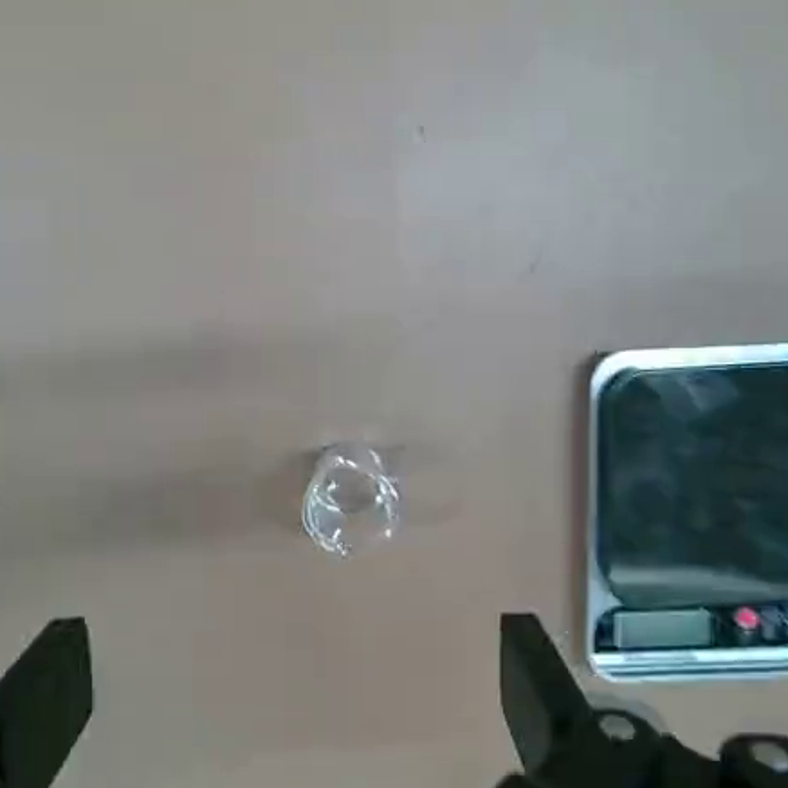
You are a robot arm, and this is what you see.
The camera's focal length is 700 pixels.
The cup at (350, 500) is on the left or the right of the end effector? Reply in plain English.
I'm going with right.
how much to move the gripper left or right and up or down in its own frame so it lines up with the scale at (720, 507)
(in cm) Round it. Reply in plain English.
Move the gripper 22 cm right and 5 cm down.
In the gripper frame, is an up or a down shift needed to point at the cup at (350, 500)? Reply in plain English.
To aim directly at the cup at (350, 500), the end effector must shift, in its own frame, down.
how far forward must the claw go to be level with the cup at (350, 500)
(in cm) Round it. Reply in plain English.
I'd say 26 cm.
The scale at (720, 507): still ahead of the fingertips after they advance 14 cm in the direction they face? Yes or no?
Yes
